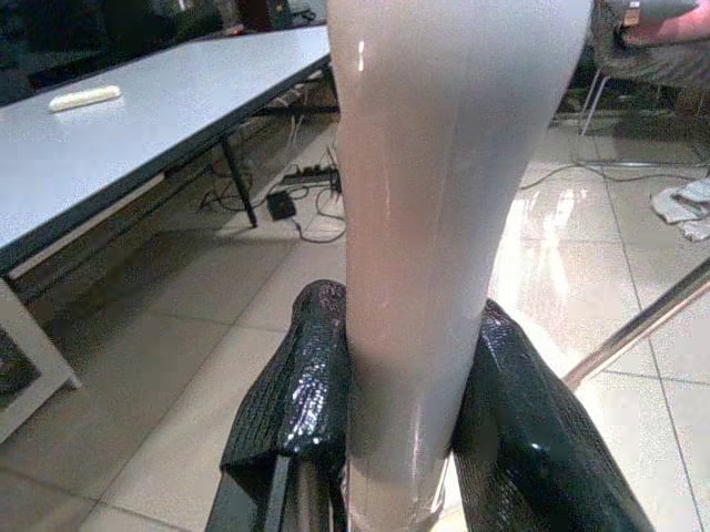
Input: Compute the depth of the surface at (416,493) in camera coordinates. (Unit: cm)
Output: ~8.8 cm
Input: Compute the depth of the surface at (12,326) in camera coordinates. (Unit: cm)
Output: ~96.4 cm
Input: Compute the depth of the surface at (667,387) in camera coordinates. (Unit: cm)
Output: ~89.3 cm
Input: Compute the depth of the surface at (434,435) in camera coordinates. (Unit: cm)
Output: ~7.8 cm
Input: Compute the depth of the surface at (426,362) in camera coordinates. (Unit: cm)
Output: ~6.6 cm
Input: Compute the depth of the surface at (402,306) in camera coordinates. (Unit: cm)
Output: ~6.0 cm
